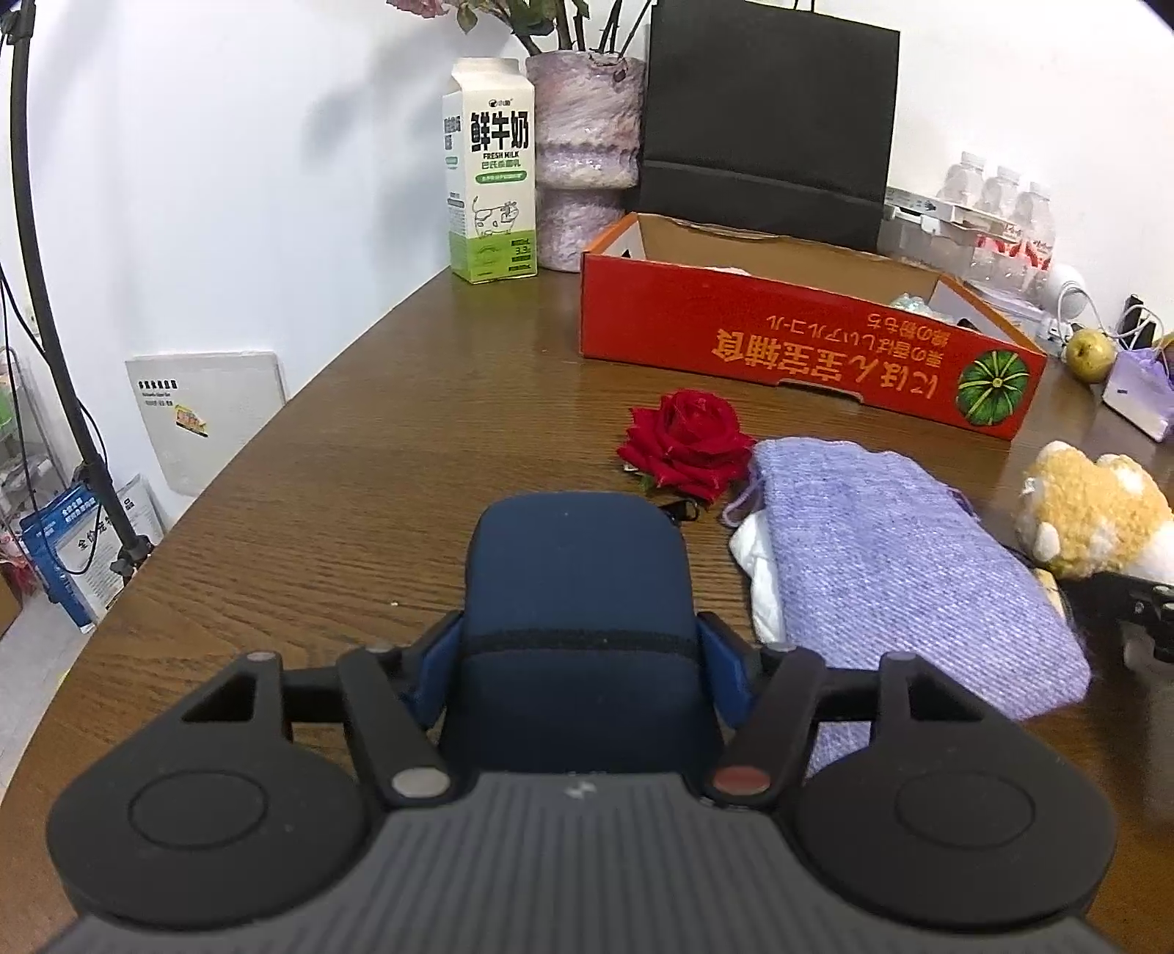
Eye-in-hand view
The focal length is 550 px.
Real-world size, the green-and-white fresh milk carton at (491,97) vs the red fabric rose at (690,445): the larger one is the green-and-white fresh milk carton.
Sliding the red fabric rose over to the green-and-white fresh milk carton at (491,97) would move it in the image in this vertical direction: up.
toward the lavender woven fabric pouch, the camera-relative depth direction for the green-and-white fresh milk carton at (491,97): closer
